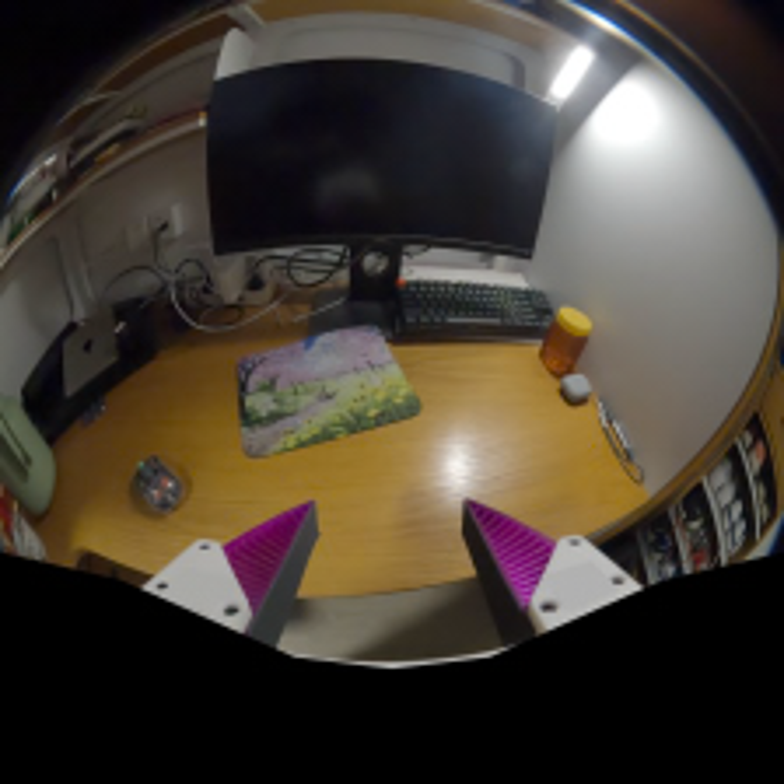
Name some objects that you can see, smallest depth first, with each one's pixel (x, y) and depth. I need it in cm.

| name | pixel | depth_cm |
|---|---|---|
| floral mouse pad | [327, 386] | 46.9 |
| orange bottle | [568, 334] | 48.8 |
| black keyboard | [428, 309] | 54.8 |
| black cable | [341, 264] | 57.2 |

